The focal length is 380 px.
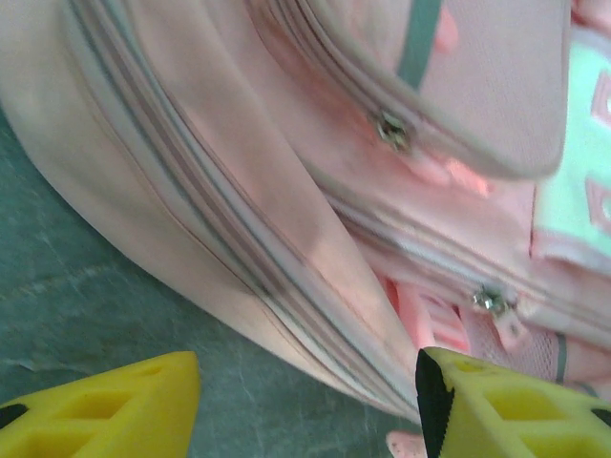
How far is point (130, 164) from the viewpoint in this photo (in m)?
0.11

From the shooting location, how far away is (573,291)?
17.9 cm

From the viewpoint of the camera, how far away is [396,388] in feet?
0.42

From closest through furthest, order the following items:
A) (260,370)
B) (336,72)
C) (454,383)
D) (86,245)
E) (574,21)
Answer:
(454,383) → (336,72) → (86,245) → (260,370) → (574,21)

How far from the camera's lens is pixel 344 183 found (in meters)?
0.12

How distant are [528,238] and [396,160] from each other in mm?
81

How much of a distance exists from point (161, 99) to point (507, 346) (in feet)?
0.56

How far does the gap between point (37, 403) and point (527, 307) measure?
7.03 inches

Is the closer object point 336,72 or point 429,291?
point 336,72

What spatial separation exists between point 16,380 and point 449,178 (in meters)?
0.17

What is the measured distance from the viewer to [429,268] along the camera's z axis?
144mm

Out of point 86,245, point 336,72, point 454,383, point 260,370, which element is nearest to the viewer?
point 454,383

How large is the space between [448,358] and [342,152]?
0.07m

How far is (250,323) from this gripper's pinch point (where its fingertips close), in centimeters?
3.9

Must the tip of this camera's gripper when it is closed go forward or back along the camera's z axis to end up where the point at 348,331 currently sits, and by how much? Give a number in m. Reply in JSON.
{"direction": "forward", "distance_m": 0.025}

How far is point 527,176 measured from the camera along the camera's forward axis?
0.466 ft

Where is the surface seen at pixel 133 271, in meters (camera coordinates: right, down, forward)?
(-0.065, 0.016, 0.144)

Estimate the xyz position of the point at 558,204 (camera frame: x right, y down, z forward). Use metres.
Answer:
(0.120, -0.012, 0.173)

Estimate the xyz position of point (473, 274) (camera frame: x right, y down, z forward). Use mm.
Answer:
(69, 18, 151)

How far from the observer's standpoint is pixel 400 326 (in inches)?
4.95

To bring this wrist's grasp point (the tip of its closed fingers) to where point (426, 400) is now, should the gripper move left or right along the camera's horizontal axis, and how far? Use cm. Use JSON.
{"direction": "right", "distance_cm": 2.7}

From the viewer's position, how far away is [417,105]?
0.12 meters

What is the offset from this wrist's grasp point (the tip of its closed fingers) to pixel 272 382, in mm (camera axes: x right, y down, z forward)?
(-14, 32, 72)

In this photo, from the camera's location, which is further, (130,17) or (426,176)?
(426,176)

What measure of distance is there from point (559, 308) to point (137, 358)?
186 mm

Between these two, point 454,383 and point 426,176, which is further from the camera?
point 426,176

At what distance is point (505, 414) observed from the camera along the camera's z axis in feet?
0.23
